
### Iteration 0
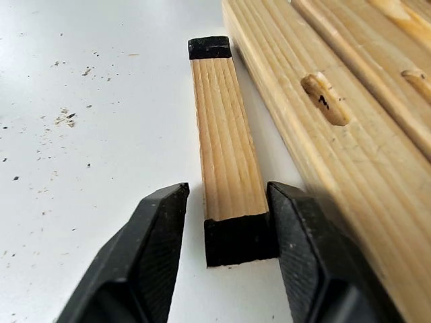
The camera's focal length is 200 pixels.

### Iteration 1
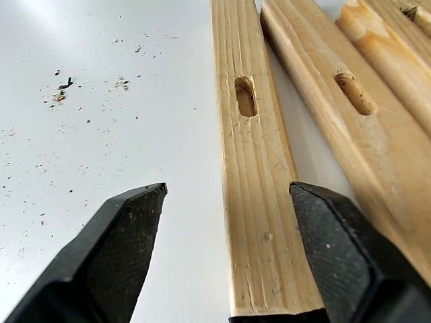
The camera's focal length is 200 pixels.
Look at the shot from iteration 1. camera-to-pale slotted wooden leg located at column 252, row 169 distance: 0.109 m
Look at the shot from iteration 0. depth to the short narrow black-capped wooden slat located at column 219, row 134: 0.105 m

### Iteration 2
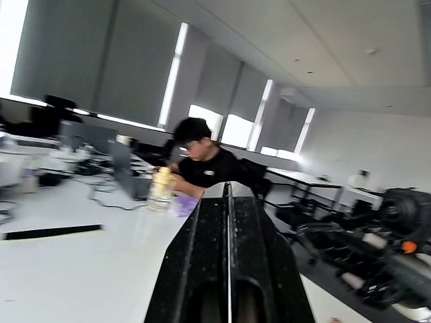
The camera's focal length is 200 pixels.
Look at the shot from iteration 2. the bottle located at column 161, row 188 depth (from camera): 0.848 m
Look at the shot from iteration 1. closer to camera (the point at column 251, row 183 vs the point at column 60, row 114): The point at column 251, row 183

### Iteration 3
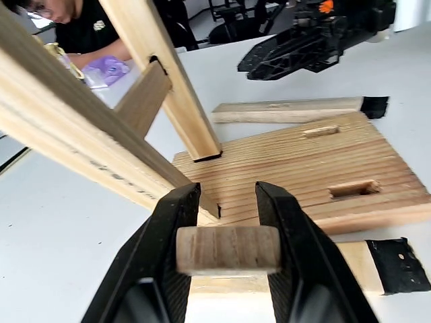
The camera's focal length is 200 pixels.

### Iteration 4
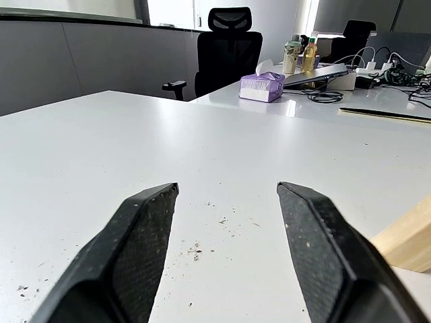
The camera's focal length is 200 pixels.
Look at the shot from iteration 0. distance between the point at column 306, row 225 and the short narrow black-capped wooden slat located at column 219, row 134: 0.062 m
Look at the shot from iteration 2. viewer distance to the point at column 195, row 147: 1.182 m
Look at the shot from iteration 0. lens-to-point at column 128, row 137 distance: 0.112 m
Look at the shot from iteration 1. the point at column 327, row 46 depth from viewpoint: 0.132 m
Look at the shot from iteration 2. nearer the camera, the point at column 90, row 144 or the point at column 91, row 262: The point at column 91, row 262
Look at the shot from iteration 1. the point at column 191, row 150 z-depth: 0.130 m
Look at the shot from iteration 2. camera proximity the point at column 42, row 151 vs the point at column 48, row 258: The point at column 48, row 258
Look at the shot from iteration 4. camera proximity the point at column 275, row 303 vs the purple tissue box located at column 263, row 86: The point at column 275, row 303
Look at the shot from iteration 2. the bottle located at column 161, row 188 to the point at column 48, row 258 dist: 0.429 m
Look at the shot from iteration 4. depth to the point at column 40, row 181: 0.231 m
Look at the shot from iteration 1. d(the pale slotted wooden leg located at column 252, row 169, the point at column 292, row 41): 0.097 m
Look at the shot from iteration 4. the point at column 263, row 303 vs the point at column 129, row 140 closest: The point at column 263, row 303
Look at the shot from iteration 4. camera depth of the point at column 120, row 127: 0.370 m
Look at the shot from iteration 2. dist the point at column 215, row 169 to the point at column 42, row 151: 1.051 m
